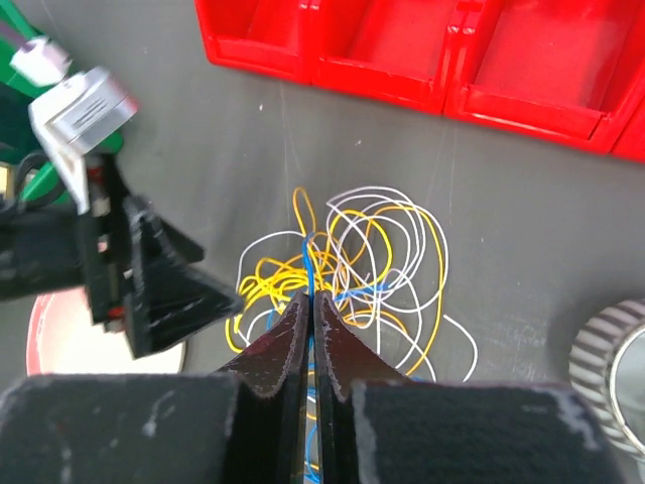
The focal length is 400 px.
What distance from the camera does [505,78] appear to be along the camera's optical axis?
13.06 inches

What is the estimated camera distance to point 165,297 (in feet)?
0.810

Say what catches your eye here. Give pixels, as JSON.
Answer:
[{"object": "blue strand", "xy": [307, 257]}]

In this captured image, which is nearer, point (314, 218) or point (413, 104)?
point (413, 104)

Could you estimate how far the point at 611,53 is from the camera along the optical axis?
1.016ft

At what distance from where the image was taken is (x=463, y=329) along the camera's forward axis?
320mm

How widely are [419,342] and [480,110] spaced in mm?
191

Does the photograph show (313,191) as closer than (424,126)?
No

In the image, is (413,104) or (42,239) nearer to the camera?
(42,239)

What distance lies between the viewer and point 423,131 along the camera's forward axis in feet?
1.150

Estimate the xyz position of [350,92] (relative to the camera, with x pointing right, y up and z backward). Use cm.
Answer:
(2.5, 13.5, -34.8)

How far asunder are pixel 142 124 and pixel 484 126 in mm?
366

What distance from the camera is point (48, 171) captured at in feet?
1.247

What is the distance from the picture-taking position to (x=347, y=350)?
8.9 centimetres

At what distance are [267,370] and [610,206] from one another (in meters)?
0.324

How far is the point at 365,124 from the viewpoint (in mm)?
369

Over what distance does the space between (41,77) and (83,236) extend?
91 millimetres

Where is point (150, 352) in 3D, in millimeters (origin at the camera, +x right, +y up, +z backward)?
(-105, -65, -240)
